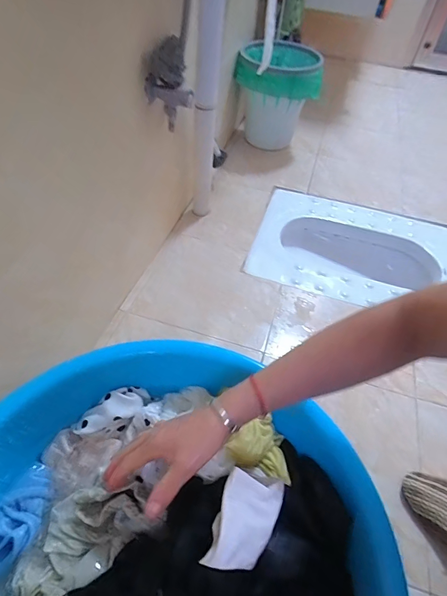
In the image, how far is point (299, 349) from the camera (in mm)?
395

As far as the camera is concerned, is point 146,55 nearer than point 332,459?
No

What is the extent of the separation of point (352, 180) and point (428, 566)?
3.673 ft

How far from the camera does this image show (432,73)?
1801 millimetres

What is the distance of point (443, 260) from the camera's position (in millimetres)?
996

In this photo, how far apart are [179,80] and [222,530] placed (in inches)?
25.92

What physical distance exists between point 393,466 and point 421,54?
197.5 centimetres

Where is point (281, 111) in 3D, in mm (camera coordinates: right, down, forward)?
(179, -578, 1118)

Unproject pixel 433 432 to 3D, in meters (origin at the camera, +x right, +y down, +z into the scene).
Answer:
(0.377, 0.242, 0.646)

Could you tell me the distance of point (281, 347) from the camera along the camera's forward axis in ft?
2.370

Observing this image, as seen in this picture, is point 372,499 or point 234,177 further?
point 234,177

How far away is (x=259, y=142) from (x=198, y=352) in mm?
984

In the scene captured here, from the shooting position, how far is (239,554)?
1.107 feet

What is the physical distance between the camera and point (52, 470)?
1.546ft

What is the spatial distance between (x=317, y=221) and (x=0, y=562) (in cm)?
98.5

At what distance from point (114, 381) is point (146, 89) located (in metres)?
0.497

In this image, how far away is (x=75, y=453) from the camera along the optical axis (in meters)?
0.494

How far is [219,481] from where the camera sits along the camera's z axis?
445 millimetres

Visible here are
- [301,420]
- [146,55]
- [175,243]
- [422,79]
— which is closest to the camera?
[301,420]

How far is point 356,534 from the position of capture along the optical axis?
405 mm

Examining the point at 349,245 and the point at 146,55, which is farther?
the point at 349,245

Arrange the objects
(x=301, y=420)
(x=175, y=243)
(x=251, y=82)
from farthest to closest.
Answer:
(x=251, y=82), (x=175, y=243), (x=301, y=420)

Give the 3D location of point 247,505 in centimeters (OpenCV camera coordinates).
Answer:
(2.5, 21.0, 36.5)
